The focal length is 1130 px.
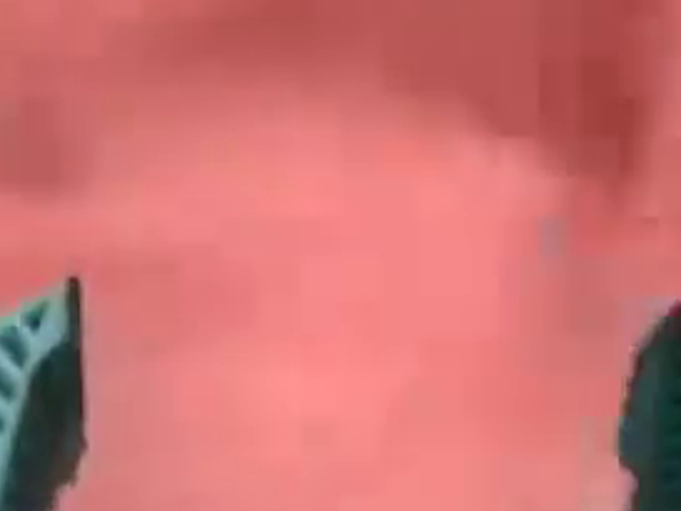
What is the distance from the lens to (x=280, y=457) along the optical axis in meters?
0.213

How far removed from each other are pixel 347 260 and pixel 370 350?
2.0 centimetres

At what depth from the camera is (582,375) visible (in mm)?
203

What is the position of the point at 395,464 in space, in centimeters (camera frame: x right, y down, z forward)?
(0.9, 3.8, 21.6)

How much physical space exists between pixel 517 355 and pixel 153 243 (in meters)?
0.064

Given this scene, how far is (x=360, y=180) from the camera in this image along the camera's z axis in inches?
6.80

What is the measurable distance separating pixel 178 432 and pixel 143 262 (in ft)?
0.132

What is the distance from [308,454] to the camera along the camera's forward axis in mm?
214

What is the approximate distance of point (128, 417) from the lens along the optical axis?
20.4 cm

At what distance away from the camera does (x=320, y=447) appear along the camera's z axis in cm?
21.2

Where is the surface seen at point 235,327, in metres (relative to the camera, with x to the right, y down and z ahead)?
(-0.017, 0.012, 0.192)

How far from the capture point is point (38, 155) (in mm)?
167

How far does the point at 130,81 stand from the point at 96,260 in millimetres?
35

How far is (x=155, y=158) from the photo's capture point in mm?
168
